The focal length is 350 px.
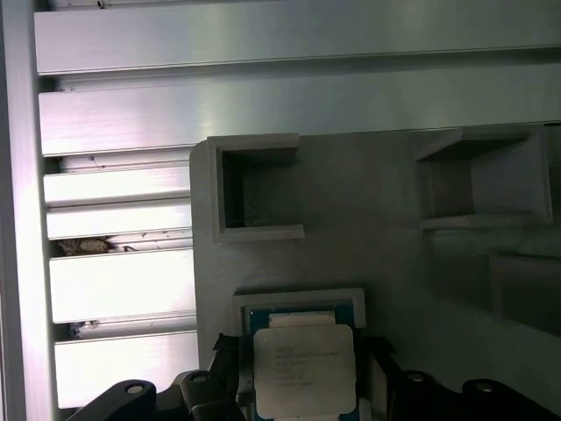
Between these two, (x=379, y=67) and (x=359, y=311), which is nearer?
(x=359, y=311)

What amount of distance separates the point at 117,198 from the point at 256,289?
0.080m

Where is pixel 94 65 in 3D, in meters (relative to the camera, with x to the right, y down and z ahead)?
(-0.090, -0.073, 0.167)

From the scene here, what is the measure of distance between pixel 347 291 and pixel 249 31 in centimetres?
13.3

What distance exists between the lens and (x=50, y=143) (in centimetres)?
16.5

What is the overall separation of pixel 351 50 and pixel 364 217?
8.4cm

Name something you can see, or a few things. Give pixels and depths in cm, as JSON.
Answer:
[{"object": "bench", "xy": [123, 281], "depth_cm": 16.4}, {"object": "tray", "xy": [394, 246], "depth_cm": 16.4}, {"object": "cpu", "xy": [302, 367], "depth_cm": 14.6}]

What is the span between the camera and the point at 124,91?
167mm

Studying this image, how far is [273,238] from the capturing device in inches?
4.92

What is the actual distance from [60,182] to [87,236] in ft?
0.094

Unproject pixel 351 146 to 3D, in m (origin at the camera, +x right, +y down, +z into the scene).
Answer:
(0.034, -0.033, 0.166)

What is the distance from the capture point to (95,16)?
167 mm

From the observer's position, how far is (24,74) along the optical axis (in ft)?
0.543

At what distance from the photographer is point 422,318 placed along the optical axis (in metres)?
0.164

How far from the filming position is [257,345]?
5.72 inches

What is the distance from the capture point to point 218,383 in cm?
10.1

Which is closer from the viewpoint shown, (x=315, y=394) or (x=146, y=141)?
(x=315, y=394)
